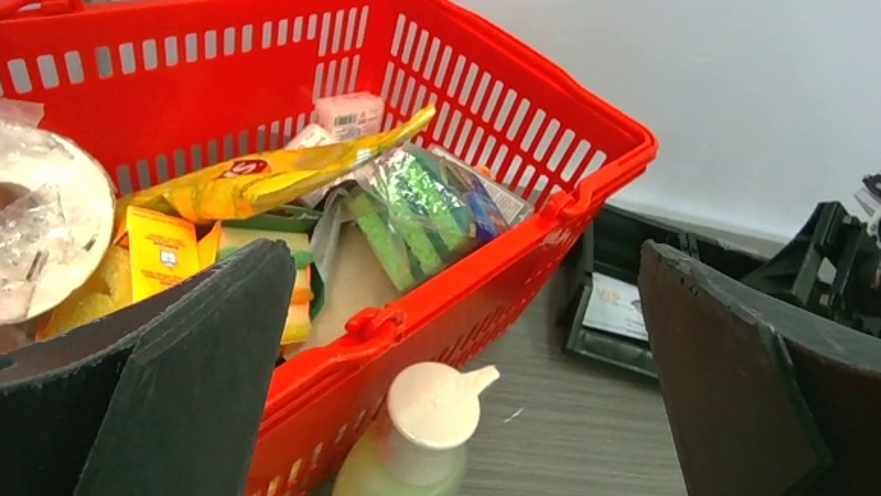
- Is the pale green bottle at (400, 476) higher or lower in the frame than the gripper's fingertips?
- Lower.
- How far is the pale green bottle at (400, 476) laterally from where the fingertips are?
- Left 36 millimetres.
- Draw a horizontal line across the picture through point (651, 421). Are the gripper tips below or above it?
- Above.
